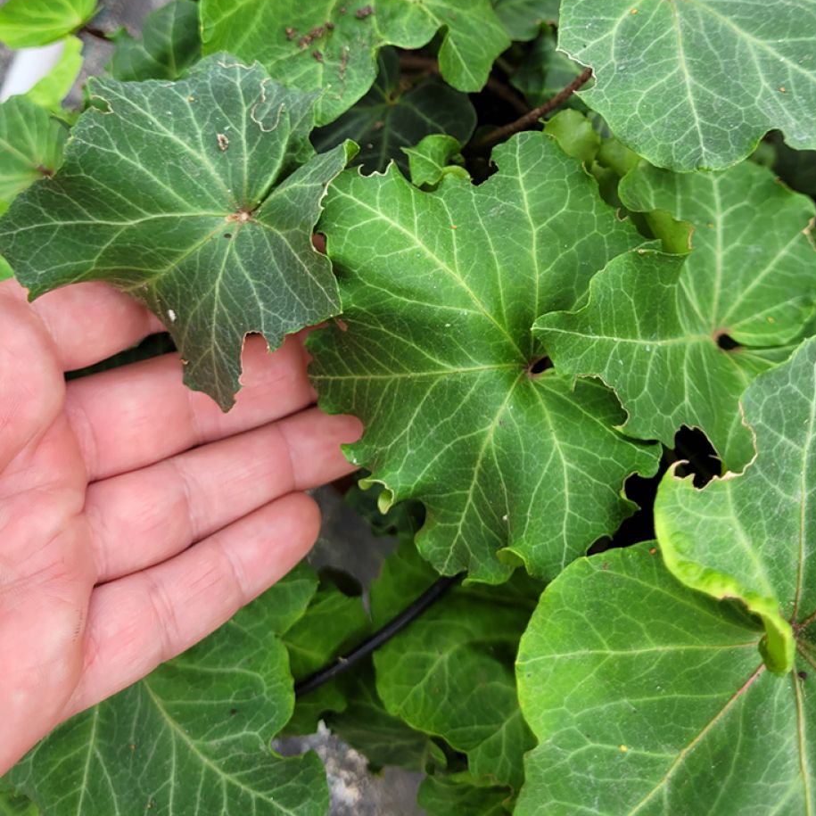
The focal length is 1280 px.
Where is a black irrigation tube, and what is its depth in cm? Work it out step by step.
Location: (377, 636)
Opposite edges: (297, 696), (461, 574)
Size in pixels = √((461 − 297)² + (696 − 574)²) = 204 px
Actual size ≈ 6.1 cm
Depth = focal length × actual size ÷ size in pixels = 1280 × 6.1 ÷ 204 = 38.3 cm
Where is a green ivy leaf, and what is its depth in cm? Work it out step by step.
Location: (477, 358)
Opposite edges: (444, 179), (506, 578)
Size in pixels = √((506 − 444)² + (578 − 179)²) = 404 px
Actual size ≈ 10.6 cm
Depth = focal length × actual size ÷ size in pixels = 1280 × 10.6 ÷ 404 = 33.6 cm
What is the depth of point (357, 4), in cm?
35.9
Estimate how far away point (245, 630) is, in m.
0.385
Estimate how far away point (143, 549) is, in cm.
38.3
